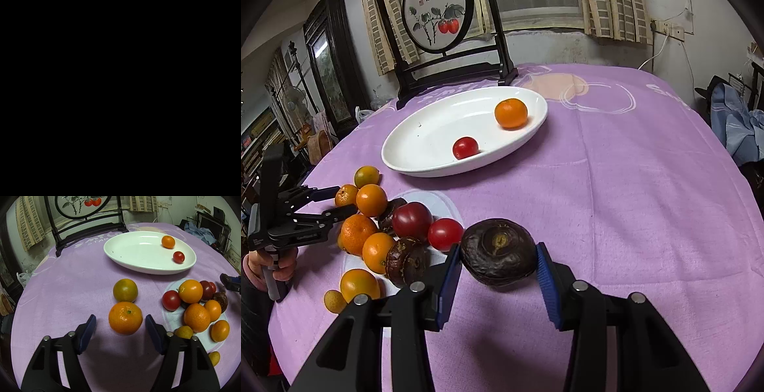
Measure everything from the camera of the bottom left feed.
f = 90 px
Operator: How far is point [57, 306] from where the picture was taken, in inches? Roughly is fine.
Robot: 6 inches
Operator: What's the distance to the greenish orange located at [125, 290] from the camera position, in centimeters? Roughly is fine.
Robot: 13 centimeters
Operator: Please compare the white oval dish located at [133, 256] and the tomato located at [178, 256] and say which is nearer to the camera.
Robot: the tomato
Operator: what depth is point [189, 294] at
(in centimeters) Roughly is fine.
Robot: 9 centimeters
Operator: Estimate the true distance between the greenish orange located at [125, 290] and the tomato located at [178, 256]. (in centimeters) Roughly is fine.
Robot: 16 centimeters
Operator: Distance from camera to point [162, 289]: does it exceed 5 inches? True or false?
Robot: true
